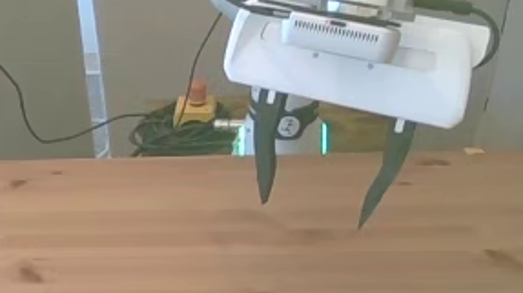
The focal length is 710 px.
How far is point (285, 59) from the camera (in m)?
0.585
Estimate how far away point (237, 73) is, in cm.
60.4
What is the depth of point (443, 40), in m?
0.534
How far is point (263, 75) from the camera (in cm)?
59.5
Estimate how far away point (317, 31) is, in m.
0.573
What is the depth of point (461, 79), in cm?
53.5
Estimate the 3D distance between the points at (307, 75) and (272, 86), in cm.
3.1
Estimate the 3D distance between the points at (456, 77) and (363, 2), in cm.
9.0
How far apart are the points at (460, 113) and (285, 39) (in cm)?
14.9
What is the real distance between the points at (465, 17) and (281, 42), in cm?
14.0
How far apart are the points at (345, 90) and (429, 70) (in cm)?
6.4
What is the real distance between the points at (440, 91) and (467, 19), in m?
0.058
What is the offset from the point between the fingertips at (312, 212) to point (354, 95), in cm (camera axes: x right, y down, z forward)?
2.3, -9.3, -5.3
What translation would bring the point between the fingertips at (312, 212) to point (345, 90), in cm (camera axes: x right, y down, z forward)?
1.7, -9.8, -5.1
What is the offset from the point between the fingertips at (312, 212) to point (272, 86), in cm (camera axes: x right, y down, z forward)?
-3.8, -10.5, -2.7
